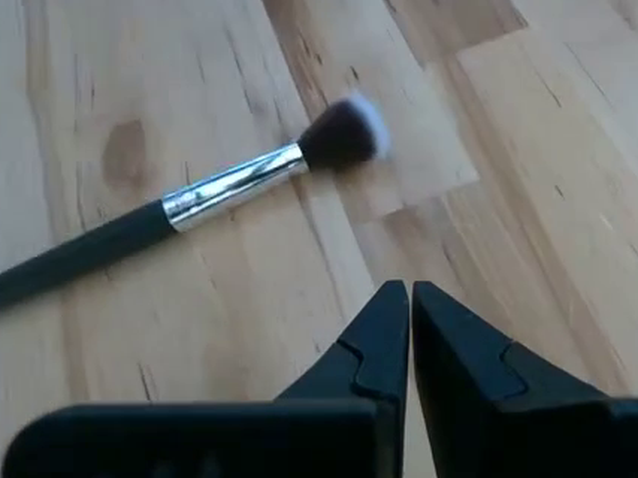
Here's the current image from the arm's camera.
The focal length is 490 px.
With zero at the image's left edge, would a horizontal ruler reading at the dark bristle tuft exceed one at the silver ferrule?
A: yes B: no
A
To put the dark bristle tuft on the opposite side of the silver ferrule in the camera's view, should it be moved left or right?
A: left B: right
A
